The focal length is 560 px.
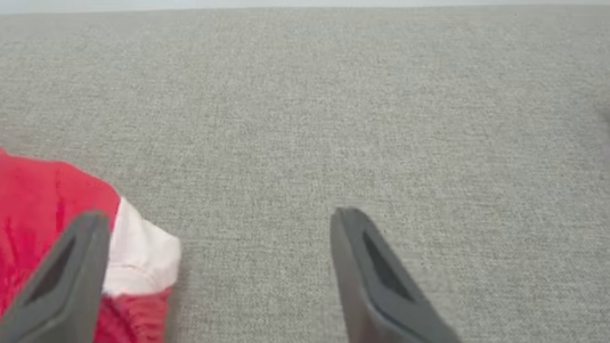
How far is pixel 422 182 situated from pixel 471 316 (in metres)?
0.063

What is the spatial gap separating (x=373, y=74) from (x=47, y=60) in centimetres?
18.0

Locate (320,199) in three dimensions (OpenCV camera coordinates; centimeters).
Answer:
(0.6, 1.1, 21.3)

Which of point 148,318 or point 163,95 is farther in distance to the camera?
point 163,95

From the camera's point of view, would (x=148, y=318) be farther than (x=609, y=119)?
No

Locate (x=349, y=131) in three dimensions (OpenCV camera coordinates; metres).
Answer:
(0.019, -0.017, 0.251)

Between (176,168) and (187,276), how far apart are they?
0.059 metres

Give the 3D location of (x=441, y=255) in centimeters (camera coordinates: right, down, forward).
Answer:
(4.6, 2.9, 19.5)

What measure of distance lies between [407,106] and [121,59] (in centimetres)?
15.8

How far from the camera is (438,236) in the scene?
0.661 ft

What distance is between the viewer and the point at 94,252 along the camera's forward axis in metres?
0.095

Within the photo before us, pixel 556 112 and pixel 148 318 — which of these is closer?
pixel 148 318

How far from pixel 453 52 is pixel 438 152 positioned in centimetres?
10.5

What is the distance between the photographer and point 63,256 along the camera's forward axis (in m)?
0.091

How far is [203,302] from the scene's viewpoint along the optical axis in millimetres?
173

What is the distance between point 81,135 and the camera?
0.241 meters

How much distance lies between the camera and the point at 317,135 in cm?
24.7

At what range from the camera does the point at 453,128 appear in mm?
256

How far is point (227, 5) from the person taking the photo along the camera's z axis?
55.5 centimetres

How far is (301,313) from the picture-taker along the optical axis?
172mm

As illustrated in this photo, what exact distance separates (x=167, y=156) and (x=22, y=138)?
0.068m
